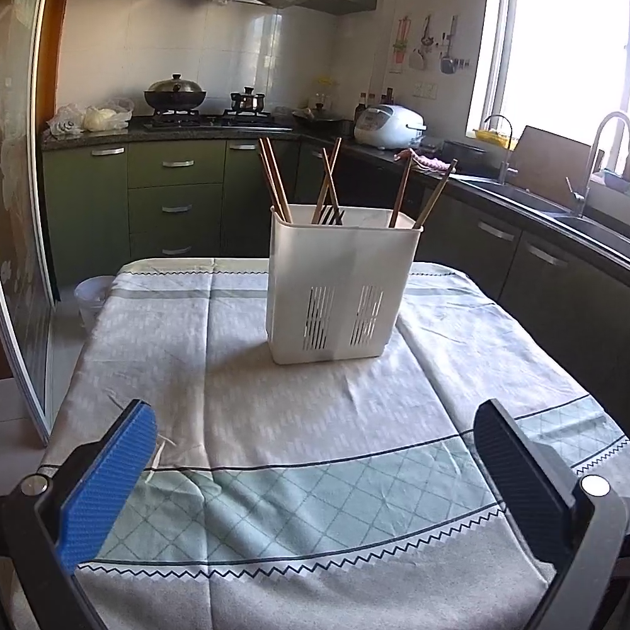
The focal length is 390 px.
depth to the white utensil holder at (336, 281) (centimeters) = 37
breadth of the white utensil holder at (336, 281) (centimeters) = 14
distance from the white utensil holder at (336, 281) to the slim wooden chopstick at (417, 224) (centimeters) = 10
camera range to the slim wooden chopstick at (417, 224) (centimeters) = 37
